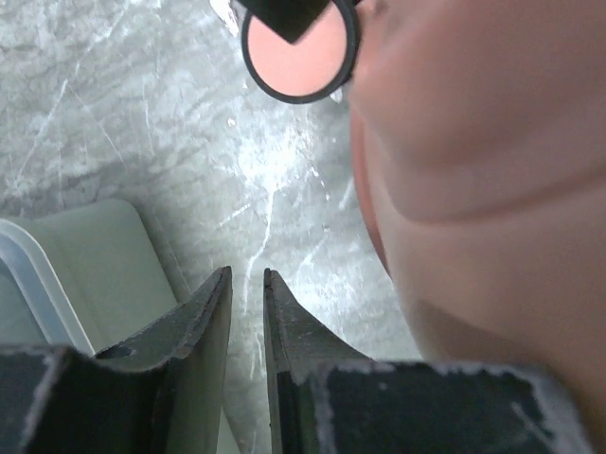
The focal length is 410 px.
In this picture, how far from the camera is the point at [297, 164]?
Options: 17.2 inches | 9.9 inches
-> 9.9 inches
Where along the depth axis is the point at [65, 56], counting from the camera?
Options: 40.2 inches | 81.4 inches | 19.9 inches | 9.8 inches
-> 9.8 inches
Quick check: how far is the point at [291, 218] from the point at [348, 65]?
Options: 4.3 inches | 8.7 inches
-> 4.3 inches
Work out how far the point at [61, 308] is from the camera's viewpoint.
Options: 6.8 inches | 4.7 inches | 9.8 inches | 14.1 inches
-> 6.8 inches
